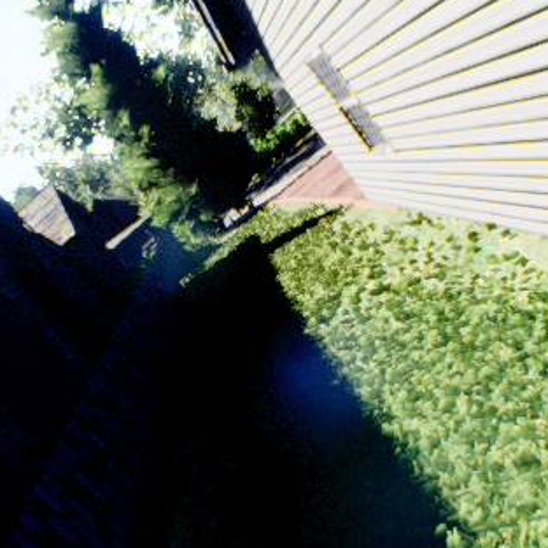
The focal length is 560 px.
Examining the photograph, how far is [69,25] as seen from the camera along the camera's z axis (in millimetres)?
25419

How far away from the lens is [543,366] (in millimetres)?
3685

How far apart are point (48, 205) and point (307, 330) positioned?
768 inches

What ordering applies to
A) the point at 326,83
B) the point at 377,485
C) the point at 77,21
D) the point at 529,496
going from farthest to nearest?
the point at 77,21 → the point at 326,83 → the point at 377,485 → the point at 529,496

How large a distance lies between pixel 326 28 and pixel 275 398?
3880 millimetres

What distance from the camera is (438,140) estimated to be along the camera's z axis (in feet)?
18.4

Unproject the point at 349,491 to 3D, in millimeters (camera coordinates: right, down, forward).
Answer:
(512, 1496, 3803)

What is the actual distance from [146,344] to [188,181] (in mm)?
17892

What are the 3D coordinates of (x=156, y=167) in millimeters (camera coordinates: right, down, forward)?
(-5633, -5036, 26770)

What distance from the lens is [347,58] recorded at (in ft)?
20.1

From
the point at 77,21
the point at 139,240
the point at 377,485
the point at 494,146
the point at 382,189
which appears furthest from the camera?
the point at 139,240

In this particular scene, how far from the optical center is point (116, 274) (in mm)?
24631

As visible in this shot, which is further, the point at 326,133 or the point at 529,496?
the point at 326,133

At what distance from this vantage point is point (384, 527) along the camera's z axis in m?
3.13

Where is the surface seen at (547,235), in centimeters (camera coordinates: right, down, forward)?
(237, -32, 502)

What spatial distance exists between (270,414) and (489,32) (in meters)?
3.50

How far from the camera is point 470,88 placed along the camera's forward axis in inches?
172

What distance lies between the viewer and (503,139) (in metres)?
4.49

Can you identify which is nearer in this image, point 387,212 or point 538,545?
point 538,545

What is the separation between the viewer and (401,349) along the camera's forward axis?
4965 millimetres

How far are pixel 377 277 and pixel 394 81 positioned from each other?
219cm

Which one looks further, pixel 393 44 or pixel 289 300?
pixel 289 300

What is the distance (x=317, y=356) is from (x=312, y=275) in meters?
2.55
